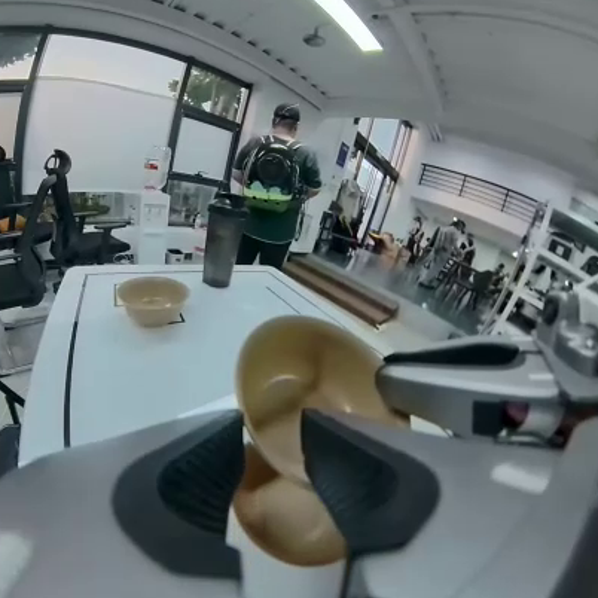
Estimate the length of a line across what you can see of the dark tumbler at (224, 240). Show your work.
True size ≈ 20.5 cm
Endpoints: (220, 285), (229, 193)
Size in pixels = √((229 - 220)² + (285 - 193)²) = 92 px
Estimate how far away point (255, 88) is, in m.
2.403
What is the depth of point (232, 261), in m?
0.508
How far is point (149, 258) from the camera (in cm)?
221.4
